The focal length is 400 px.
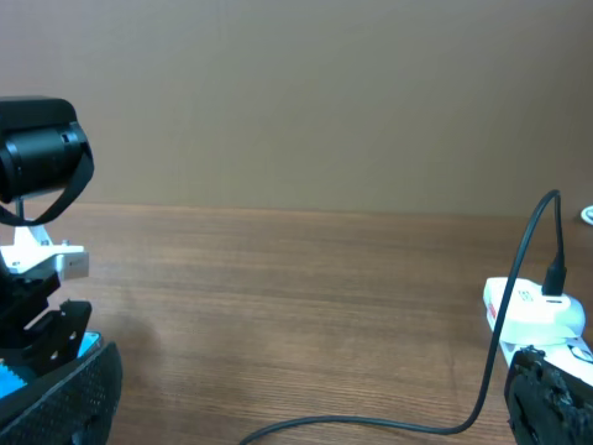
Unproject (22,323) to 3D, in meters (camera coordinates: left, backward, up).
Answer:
(0.189, -0.284, -0.070)

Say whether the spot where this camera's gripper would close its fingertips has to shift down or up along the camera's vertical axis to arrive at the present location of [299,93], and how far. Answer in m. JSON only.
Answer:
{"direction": "up", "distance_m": 0.222}

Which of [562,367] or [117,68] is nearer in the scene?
[562,367]

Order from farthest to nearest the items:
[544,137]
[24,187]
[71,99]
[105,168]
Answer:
1. [105,168]
2. [71,99]
3. [544,137]
4. [24,187]

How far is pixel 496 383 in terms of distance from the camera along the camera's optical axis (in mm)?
321

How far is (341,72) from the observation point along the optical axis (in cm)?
56.1

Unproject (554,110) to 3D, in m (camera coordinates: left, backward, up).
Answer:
(-0.360, -0.538, 0.156)

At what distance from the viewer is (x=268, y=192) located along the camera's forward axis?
0.656 m

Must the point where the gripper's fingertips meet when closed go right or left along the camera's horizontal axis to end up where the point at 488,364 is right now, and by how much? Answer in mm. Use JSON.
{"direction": "right", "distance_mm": 159}

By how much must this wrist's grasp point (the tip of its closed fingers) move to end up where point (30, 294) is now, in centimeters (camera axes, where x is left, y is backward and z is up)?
(19.2, -19.5, -1.6)

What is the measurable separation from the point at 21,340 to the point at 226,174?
0.415 m

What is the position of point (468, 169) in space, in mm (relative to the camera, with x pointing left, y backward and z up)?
(-260, -591, 79)

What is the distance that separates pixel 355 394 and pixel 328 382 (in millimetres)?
25

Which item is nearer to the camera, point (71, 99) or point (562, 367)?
point (562, 367)

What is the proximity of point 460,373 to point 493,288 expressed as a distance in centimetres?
10.6

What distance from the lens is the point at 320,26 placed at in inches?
21.26

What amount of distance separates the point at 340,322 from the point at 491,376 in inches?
5.61

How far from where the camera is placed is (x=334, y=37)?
1.783ft

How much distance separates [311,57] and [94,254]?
1.315ft

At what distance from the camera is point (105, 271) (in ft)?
1.666

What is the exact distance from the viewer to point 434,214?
24.55 inches

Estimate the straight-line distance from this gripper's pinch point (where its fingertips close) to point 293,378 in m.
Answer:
0.261

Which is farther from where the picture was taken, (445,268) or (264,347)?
(445,268)

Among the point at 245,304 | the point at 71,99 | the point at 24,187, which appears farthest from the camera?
the point at 71,99

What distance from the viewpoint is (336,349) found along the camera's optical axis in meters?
0.365

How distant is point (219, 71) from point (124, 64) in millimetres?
146

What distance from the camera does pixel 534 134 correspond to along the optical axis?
555 mm
